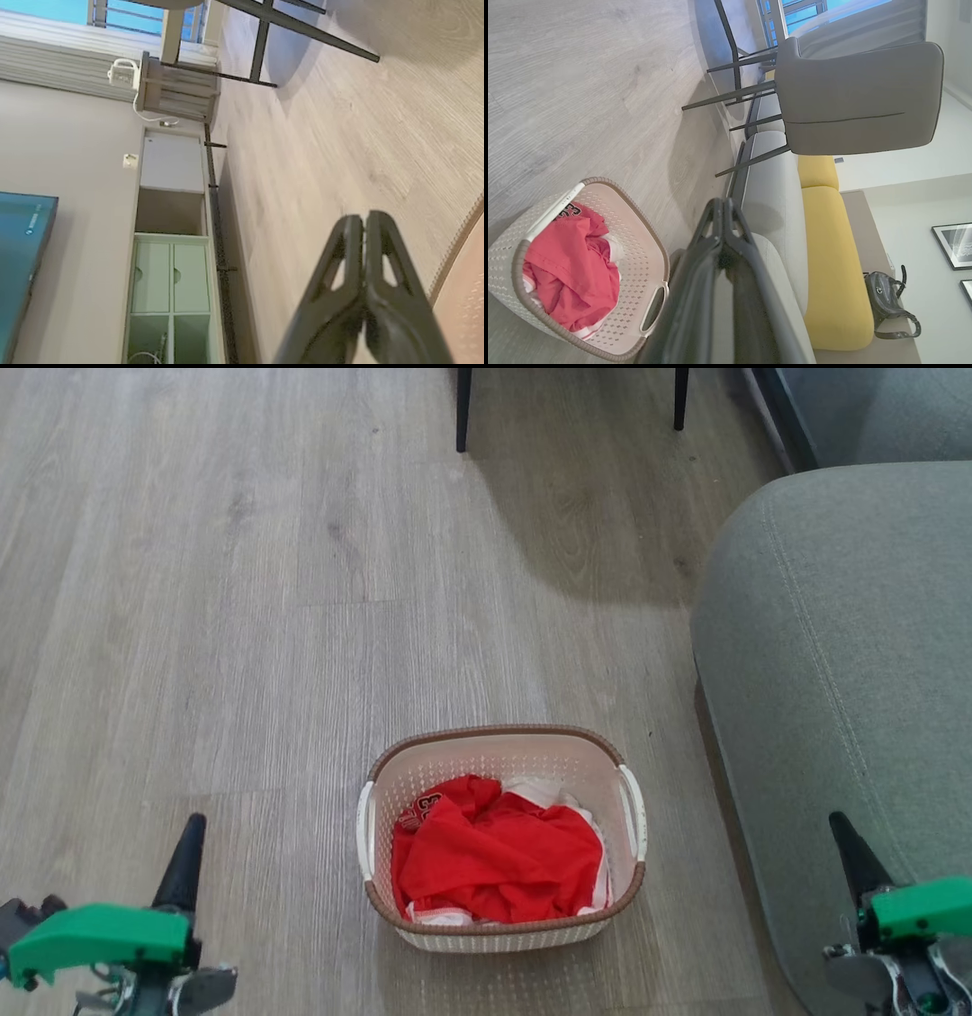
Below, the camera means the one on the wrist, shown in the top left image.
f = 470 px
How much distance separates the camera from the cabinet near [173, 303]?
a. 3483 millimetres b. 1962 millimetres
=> b
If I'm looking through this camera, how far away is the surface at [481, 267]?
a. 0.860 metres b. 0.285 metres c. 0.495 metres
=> c
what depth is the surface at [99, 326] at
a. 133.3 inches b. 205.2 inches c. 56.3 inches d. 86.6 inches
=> d
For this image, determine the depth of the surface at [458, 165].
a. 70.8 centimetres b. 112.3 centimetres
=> a
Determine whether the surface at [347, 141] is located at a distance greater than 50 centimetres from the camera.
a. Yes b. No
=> a
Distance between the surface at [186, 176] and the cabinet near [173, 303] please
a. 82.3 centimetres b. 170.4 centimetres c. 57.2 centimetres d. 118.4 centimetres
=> a
